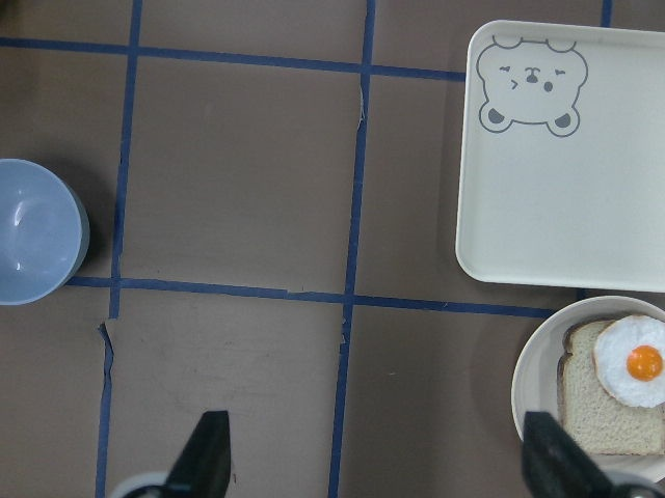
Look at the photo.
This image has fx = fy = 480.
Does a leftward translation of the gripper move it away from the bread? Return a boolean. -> True
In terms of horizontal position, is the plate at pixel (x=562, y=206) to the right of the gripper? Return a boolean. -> True
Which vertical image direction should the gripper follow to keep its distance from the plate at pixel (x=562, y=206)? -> Down.
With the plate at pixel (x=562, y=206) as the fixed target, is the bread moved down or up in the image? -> Up.
